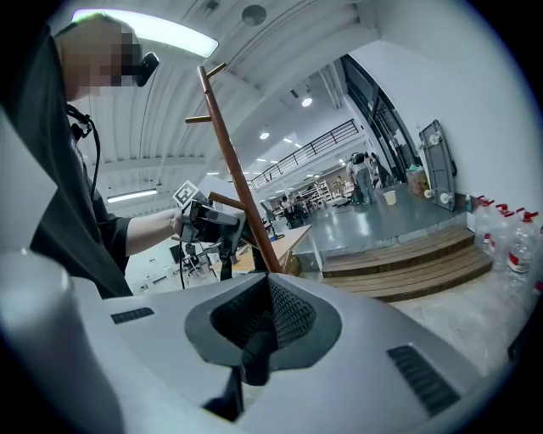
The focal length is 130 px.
**in the picture how much farther away the spot at pixel (349, 226) is than the backpack located at (228, 253)
Answer in metres. Roughly is fine. Just the number.**
1.9

**Distance from camera: which is greater, the spot at pixel (336, 222) or the rack located at (233, 165)?**
spot at pixel (336, 222)

**Is the spot at pixel (362, 196) further back in the scene than the spot at pixel (358, 256)? (Y/N)**
Y

**What is the depth separation between the spot at pixel (161, 225) and the spot at pixel (350, 230), the farther of the two in metres? Roughly is fine. Just the number.**
1.8

**How far away from the viewer does the spot at pixel (347, 207) sit in metres? Roughly is fine. Just the number.**
3.9

**need distance the backpack located at (228, 253) to the rack located at (233, 165)
Answer in metres. Roughly is fine. Just the number.**
0.2

